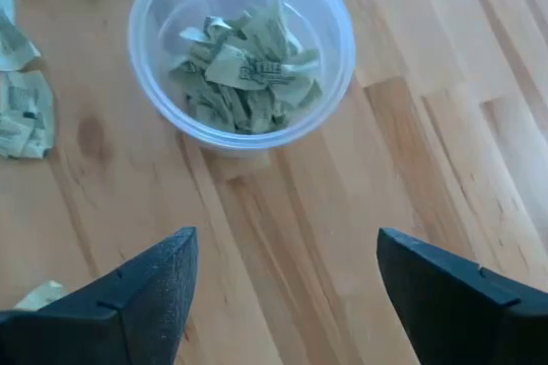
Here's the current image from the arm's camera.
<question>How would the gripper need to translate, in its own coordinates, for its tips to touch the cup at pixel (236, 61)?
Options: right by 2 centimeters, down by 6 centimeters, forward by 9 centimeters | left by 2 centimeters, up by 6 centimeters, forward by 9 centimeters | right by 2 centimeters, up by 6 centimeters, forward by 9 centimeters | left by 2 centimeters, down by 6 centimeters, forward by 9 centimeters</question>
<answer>left by 2 centimeters, up by 6 centimeters, forward by 9 centimeters</answer>
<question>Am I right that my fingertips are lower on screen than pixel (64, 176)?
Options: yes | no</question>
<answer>yes</answer>
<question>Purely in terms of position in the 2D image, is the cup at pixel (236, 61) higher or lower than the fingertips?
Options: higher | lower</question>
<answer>higher</answer>
